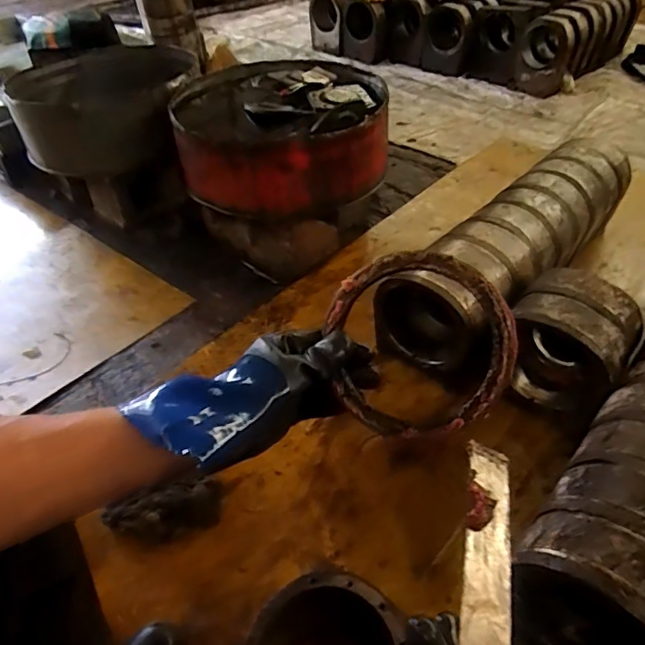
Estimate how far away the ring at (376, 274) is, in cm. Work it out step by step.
Edges: (323, 333), (516, 333)
Real size ≈ 16.3 cm
Size in the image = 516 - 323 = 193 px
Focal length ≈ 520 px
Depth = focal length × real size / size in the image = 520 × 16.3 / 193 = 43.9 cm
